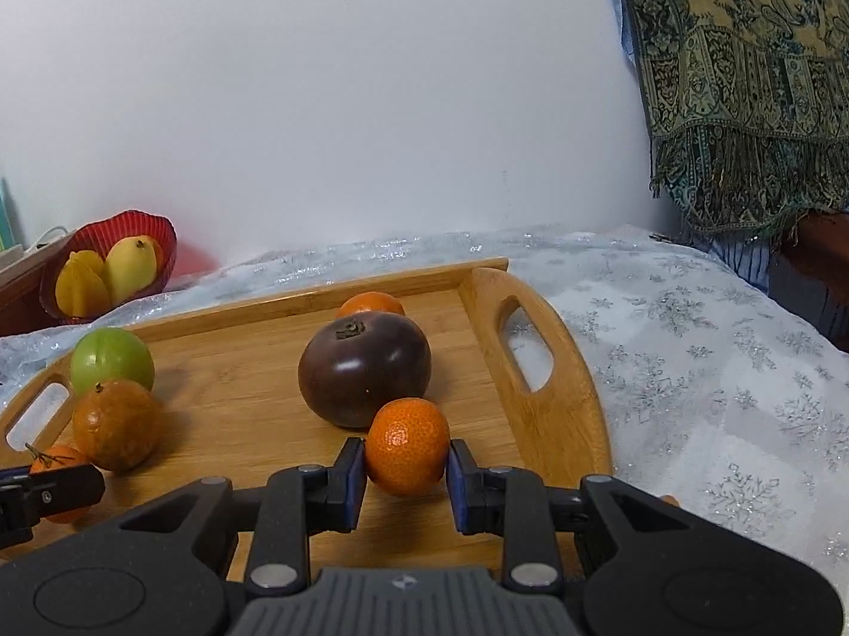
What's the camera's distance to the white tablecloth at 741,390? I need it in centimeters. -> I'd say 20.4 cm.
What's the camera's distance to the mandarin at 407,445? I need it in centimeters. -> I'd say 13.2 cm.
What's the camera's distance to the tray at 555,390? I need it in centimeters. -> I'd say 18.7 cm.
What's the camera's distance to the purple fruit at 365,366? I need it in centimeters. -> I'd say 19.7 cm.
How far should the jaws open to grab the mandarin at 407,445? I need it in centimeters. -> 2.6 cm or so.
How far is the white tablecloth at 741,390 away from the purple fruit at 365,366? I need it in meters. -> Around 0.213 m.
